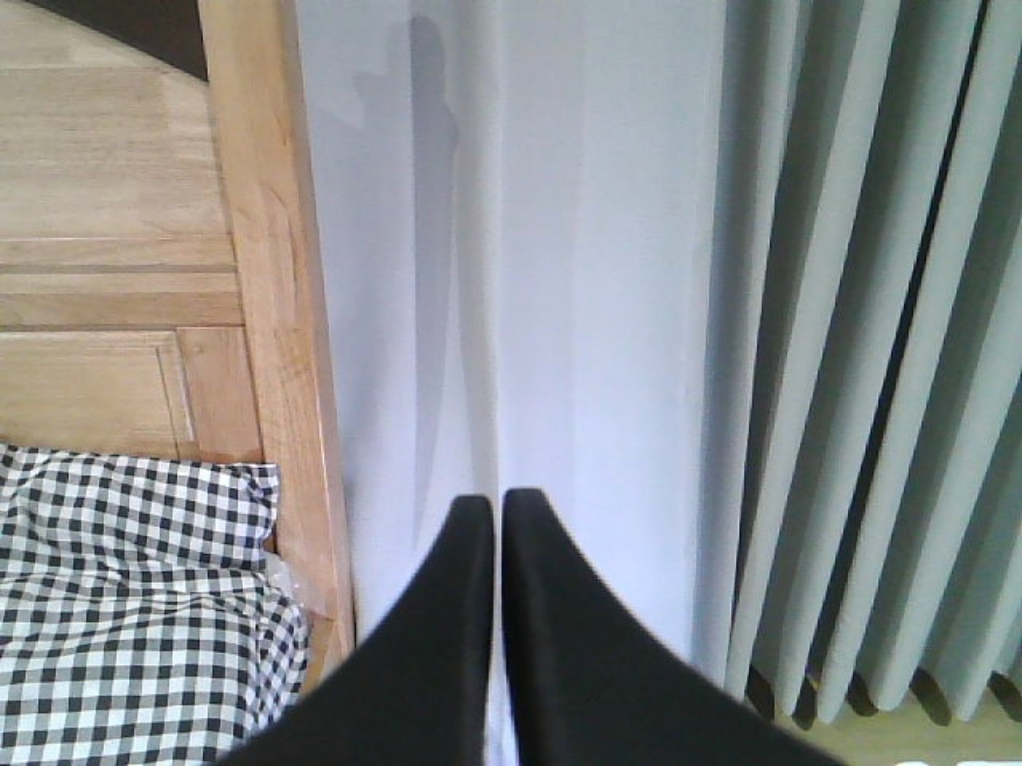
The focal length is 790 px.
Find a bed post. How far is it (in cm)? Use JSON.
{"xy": [249, 35], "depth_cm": 62.6}
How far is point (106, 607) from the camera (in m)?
0.666
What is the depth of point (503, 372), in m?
0.806
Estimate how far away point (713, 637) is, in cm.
112.0
